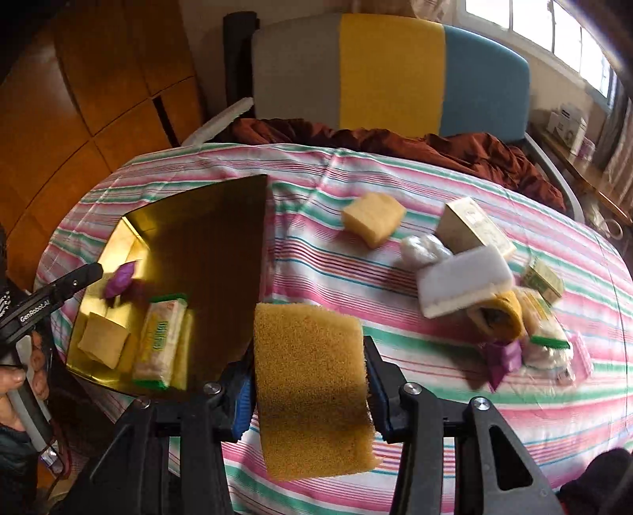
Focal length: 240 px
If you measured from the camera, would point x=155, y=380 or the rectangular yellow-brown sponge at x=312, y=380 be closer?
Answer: the rectangular yellow-brown sponge at x=312, y=380
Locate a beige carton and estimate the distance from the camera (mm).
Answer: x=474, y=229, 230 millimetres
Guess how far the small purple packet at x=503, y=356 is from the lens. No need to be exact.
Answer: 165 millimetres
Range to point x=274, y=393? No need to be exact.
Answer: 86 millimetres
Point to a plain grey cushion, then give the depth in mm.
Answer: not visible
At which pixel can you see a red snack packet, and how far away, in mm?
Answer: red snack packet not visible
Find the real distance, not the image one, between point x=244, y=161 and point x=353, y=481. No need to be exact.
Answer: 516 millimetres
